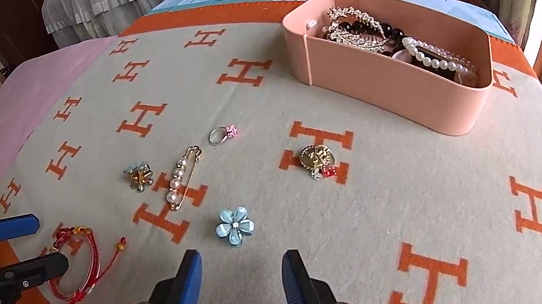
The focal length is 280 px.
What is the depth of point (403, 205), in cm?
14.4
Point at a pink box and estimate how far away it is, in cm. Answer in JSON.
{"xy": [398, 87], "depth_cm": 16.0}
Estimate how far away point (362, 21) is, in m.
0.225
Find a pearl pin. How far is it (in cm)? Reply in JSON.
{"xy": [179, 182], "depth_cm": 19.2}
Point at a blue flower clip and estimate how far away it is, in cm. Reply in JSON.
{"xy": [234, 225], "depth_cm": 15.2}
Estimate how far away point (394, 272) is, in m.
0.126
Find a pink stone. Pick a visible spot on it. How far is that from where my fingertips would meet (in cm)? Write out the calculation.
Where the fingertips would meet: pixel (243, 261), depth ≈ 12.9 cm
Pink stone: pixel (222, 135), depth ≈ 21.0 cm
Forward = object depth - fingertip depth = 21.0 - 12.9 = 8.1 cm
Right of the fingertips ≈ -1.5 cm
Down from the fingertips ≈ -7.6 cm
Straight-line distance = √(forward² + right² + down²) = √(8.1² + (-1.5)² + (-7.6)²) = 11.2 cm
